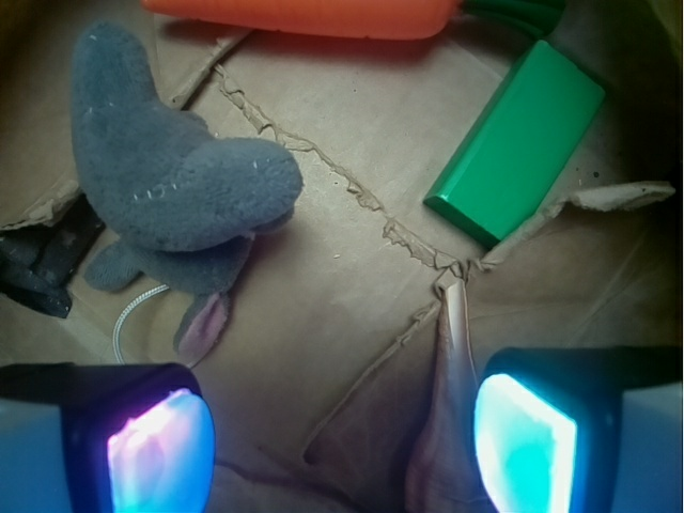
Operator: please estimate depth for the spot at (373, 208)
Tell me briefly.
Robot: It's about 4.7 in away.
Operator: Compute the depth of the green block at (517, 139) in camera coordinates. Tell me briefly.
Robot: I'd say 4.1 in.
Operator: Quick one: depth of the orange toy carrot at (311, 16)? Tell me briefly.
Robot: About 4.0 in from the camera.
Operator: Tell me how far into the scene the spot at (607, 29) sits, measured from the camera. Tell me briefly.
Robot: It's about 4.1 in away.
Operator: Checking: how far is the spot at (42, 127) from my camera right now? Tell me briefly.
Robot: Its depth is about 4.7 in.
Operator: depth of the spot at (346, 47)
Tell me briefly.
Robot: The spot at (346, 47) sits about 4.6 in away.
Operator: Give me the depth of the spot at (316, 263). Tell me briefly.
Robot: Close to 4.7 in.
